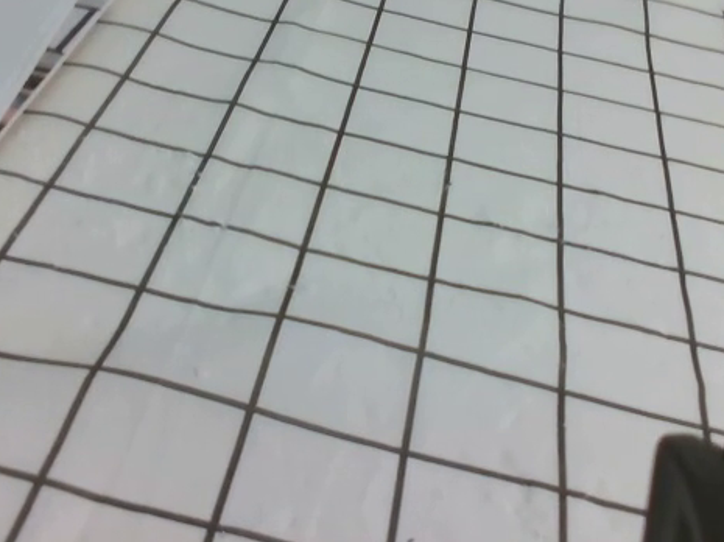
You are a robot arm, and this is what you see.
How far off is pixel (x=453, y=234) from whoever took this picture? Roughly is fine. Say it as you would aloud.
thirty-seven centimetres

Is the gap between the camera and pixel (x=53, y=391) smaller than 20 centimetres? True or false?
false

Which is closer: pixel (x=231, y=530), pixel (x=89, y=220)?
pixel (x=231, y=530)

